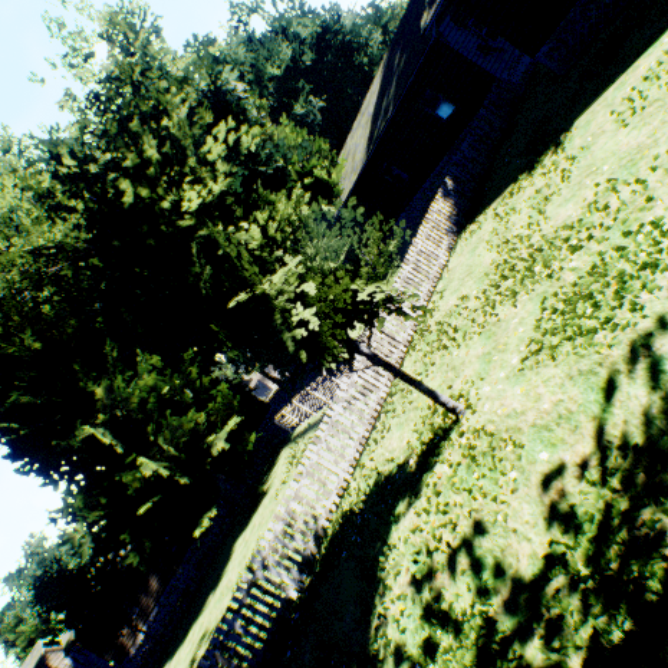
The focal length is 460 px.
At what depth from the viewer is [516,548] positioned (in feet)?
17.4

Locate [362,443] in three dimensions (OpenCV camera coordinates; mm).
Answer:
(716, 2713, 11706)

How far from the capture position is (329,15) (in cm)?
3555

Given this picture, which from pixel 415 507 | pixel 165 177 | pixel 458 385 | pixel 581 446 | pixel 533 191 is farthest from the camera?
pixel 533 191

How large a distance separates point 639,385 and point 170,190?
640cm

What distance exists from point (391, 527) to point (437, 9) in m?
14.1

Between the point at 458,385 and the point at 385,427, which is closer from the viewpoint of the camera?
the point at 458,385

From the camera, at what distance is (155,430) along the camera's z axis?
2247 cm

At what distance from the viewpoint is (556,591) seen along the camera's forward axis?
4415 mm

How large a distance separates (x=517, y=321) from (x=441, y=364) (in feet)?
8.37

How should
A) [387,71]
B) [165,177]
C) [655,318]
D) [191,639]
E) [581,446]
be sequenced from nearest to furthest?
[655,318], [581,446], [165,177], [191,639], [387,71]

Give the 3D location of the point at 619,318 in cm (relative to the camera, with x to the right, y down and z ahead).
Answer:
(323, -19, 518)

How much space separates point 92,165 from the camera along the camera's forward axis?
22.0m

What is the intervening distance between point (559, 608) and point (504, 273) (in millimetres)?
6445

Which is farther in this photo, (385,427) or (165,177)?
(385,427)

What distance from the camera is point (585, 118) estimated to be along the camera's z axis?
33.1ft

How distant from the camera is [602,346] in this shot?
5260 millimetres

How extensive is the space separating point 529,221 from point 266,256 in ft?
20.6

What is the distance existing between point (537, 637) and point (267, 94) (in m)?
37.3

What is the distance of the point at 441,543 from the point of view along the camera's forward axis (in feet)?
20.3

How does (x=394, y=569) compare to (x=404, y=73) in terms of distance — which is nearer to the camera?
(x=394, y=569)

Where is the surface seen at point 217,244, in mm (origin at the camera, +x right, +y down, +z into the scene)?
(-1488, -1148, 5820)

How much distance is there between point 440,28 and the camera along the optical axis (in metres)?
19.0
